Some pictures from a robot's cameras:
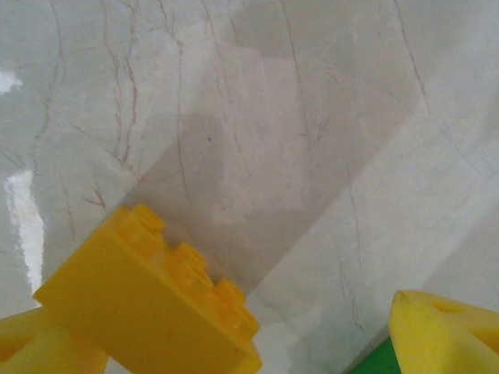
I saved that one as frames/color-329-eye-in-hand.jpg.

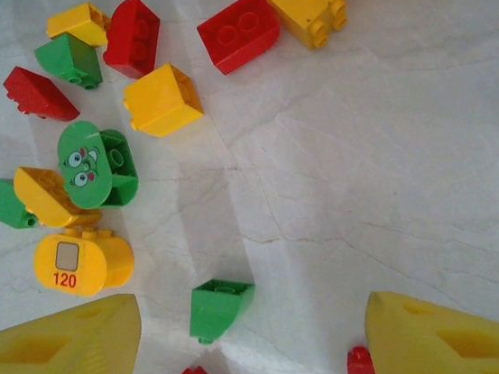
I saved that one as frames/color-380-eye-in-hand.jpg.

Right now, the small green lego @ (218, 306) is 12 cm from the gripper tips.
